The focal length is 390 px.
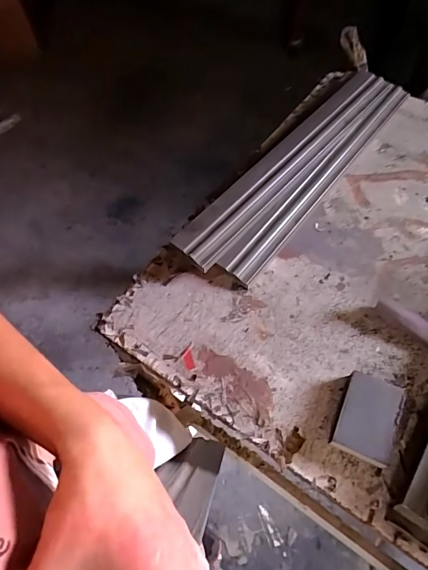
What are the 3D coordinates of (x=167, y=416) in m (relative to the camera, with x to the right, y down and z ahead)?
(-0.067, 0.191, 0.562)

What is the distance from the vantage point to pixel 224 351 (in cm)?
57.3

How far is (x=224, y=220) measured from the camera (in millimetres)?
655

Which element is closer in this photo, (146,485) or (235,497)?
(146,485)

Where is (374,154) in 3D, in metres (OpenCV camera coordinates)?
(0.326, -0.264, 0.788)

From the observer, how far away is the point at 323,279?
2.077 ft

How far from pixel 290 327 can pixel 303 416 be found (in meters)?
0.13

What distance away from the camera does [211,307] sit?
2.022ft

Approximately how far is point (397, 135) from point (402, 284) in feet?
1.20

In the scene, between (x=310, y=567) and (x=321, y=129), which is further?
(x=310, y=567)

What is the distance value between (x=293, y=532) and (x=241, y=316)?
3.062ft

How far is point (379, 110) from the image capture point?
2.702 feet

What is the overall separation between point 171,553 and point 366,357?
42.2cm

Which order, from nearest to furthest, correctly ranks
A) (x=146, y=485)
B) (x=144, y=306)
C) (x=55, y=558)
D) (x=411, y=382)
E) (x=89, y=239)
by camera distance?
(x=55, y=558), (x=146, y=485), (x=411, y=382), (x=144, y=306), (x=89, y=239)

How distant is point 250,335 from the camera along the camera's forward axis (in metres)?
0.58

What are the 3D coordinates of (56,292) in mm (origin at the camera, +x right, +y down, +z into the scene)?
(-704, 34, 1738)

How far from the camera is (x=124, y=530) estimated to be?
0.691 feet

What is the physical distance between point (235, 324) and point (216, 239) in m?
0.15

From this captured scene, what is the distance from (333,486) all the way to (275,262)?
33.6cm

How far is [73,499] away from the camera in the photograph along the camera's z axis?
213mm

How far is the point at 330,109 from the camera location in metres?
0.79

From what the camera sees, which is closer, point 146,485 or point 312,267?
point 146,485

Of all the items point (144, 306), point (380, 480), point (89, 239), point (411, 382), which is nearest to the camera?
point (380, 480)
